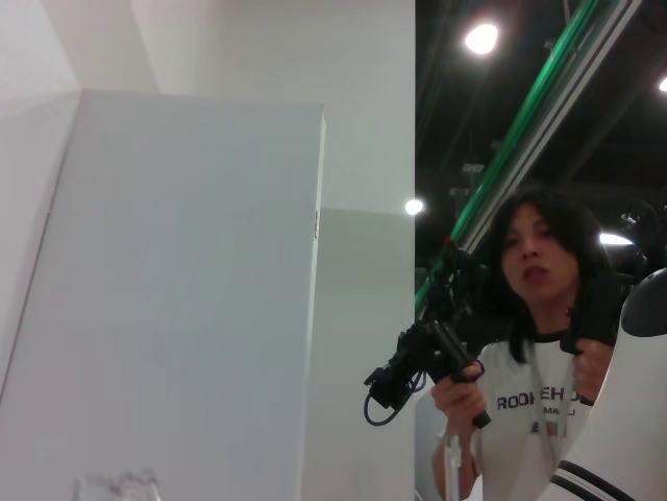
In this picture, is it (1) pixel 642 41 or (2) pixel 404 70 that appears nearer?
(2) pixel 404 70

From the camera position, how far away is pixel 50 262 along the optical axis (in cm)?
90.2

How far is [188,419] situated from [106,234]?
29.4 cm

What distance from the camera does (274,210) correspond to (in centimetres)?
96.1

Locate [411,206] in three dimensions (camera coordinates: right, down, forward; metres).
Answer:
(0.286, -0.162, 2.161)

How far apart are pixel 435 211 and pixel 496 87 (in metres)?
1.65

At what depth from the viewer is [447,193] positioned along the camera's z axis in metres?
5.64

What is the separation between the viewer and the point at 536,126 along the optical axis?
3.85 m

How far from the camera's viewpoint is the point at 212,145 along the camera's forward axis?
1.00 metres

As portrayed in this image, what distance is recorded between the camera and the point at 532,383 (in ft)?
3.59

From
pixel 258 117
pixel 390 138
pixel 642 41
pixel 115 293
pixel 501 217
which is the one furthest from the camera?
pixel 642 41

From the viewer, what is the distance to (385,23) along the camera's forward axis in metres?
2.51

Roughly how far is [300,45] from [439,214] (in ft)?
12.15

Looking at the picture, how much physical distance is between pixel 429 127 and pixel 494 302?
12.610 ft

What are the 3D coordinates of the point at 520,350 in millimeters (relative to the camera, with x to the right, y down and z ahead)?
(345, 173, 1140)

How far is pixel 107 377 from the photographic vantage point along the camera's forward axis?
848 mm

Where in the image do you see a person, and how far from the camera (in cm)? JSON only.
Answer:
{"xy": [537, 313], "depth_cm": 113.0}

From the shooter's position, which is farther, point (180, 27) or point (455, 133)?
point (455, 133)
